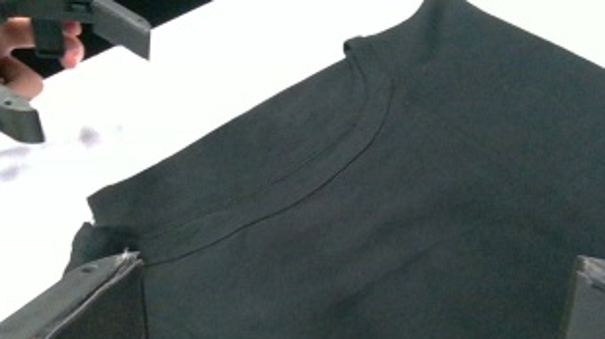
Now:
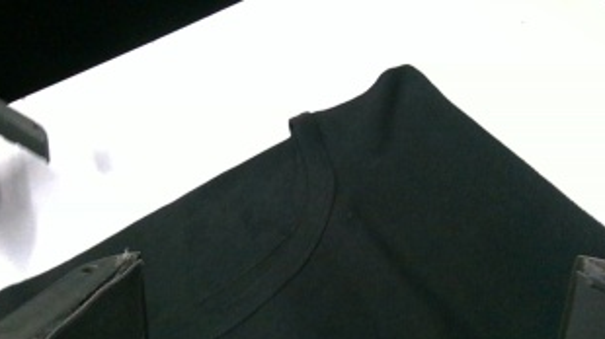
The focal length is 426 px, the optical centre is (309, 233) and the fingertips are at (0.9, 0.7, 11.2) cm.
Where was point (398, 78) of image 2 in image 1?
[440, 2]
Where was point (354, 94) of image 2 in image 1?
[400, 21]
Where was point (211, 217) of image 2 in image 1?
[281, 121]
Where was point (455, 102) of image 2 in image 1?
[493, 15]
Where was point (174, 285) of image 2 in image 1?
[255, 170]
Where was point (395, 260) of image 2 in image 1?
[452, 131]
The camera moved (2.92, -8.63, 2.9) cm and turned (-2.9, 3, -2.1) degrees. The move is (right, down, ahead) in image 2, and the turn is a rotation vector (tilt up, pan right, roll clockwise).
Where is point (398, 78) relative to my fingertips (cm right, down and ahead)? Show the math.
In image 1: (440, 2)
Lens distortion: small
Without the rotation = (440, 2) rotated by (2.9, -3, 2.1) degrees = (428, -18)
Disparity in y = -18 − 78 = -96 px
Pixels from centre = -18 − 233 = -251 px
Depth = (focal length × move down − pixels from centre × move ahead) ÷ disparity = (426 × (-8.63) − (-251) × 2.9) ÷ (-96) = (-3676.38 − (-727.9)) ÷ (-96) = -2948.48 ÷ (-96) = 30.7 cm
Right of the camera = (x − centre x) × depth ÷ focal length = (398 − 309) × 30.7 ÷ 426 = 6.4 cm
Down from the camera = (y − centre y) × depth ÷ focal length = (78 − 233) × 30.7 ÷ 426 = -11.2 cm
Offset = (right, down, depth) − fingertips = (6.4, -11.2, 30.7) − (0.9, 0.7, 11.2) = (5.5, -11.9, 19.5) cm
Between the fingers? no
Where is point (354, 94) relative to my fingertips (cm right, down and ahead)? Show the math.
In image 1: (400, 21)
Lens distortion: small
Without the rotation = (400, 21) rotated by (2.9, -3, 2.1) degrees = (387, -1)
Disparity in y = -1 − 94 = -95 px
Pixels from centre = -1 − 233 = -234 px
Depth = (focal length × move down − pixels from centre × move ahead) ÷ disparity = (426 × (-8.63) − (-234) × 2.9) ÷ (-95) = (-3676.38 − (-678.6)) ÷ (-95) = -2997.78 ÷ (-95) = 31.6 cm
Right of the camera = (x − centre x) × depth ÷ focal length = (354 − 309) × 31.6 ÷ 426 = 3.3 cm
Down from the camera = (y − centre y) × depth ÷ focal length = (94 − 233) × 31.6 ÷ 426 = -10.3 cm
Offset = (right, down, depth) − fingertips = (3.3, -10.3, 31.6) − (0.9, 0.7, 11.2) = (2.4, -11.0, 20.4) cm
Between the fingers? no
